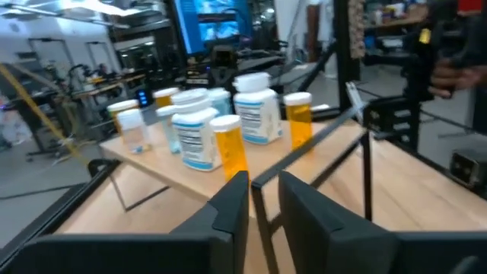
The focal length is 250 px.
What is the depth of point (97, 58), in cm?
455.4
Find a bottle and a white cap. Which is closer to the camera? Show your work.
Bottle: at (256, 98), depth ≈ 29.2 cm
White cap: at (300, 98), depth ≈ 24.7 cm
Comparison: 24.7 < 29.2
Closer to the camera: white cap
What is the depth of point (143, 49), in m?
4.818
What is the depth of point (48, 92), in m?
3.886
